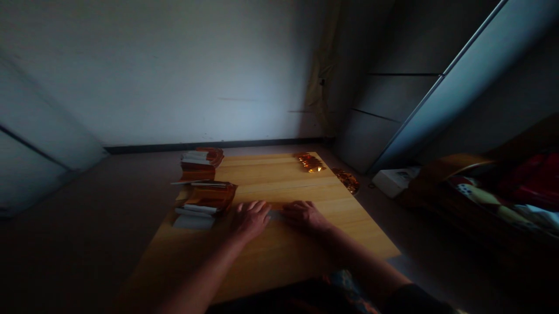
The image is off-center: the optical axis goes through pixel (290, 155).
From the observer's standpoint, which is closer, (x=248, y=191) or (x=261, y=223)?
(x=261, y=223)

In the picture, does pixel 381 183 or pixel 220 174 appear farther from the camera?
pixel 381 183

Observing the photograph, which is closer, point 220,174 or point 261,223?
point 261,223

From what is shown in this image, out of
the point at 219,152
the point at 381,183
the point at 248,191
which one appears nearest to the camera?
the point at 248,191

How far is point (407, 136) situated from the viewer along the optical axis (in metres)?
1.07

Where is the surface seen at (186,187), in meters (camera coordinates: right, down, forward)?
(-0.373, 0.153, 0.493)

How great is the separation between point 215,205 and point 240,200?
75 millimetres

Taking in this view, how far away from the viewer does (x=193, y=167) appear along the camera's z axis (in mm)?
546

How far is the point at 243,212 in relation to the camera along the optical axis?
1.228 feet

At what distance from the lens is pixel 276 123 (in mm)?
1650

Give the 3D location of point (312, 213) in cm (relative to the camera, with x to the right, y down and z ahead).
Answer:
(6.2, 21.7, 38.2)

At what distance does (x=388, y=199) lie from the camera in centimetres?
109.4

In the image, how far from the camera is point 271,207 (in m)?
0.44

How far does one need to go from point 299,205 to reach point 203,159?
0.42 m

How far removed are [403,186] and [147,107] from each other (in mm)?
2498

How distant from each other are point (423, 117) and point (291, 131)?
124.1cm

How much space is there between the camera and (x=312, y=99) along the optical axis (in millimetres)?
1477

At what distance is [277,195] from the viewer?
49.1cm

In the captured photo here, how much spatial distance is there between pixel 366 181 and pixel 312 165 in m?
0.93

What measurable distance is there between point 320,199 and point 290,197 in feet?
0.34

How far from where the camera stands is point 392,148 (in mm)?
1140

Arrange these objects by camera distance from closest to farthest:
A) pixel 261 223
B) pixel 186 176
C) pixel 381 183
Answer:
pixel 261 223, pixel 186 176, pixel 381 183

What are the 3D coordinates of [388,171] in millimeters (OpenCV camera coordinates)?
(889, 199, 1245)
